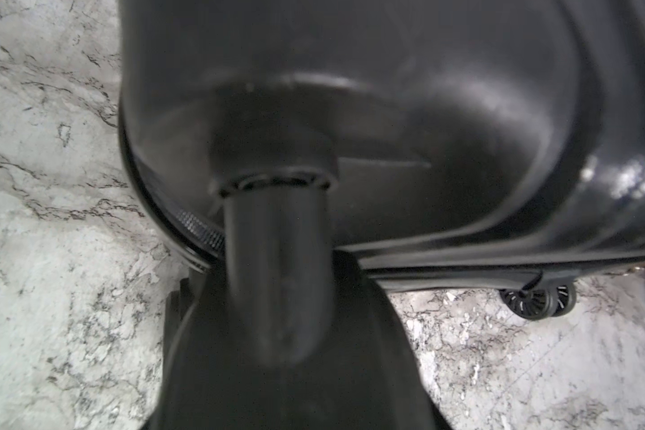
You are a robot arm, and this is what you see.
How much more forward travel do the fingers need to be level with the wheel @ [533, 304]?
13.6 cm
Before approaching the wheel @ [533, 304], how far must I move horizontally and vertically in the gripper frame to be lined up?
22.8 cm to the right / 14.3 cm down
